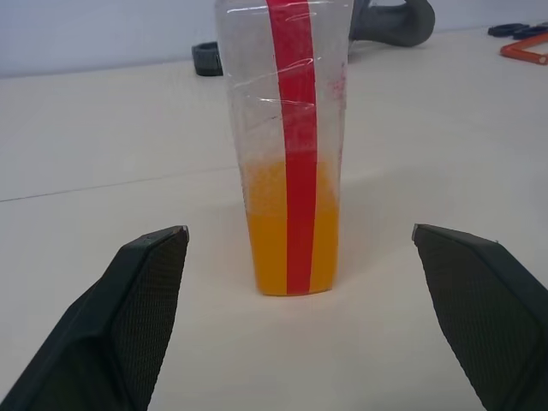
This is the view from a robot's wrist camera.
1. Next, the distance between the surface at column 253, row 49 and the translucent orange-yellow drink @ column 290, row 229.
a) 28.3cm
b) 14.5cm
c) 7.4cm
c
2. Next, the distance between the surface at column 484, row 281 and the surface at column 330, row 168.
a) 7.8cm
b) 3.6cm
a
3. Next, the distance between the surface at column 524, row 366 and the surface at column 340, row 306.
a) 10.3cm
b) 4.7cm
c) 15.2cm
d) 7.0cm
a
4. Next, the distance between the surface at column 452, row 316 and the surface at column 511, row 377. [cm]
1.9cm
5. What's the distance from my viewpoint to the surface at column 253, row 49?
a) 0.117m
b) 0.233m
a
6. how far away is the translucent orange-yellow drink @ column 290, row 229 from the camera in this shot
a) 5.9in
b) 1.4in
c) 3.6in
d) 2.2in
a
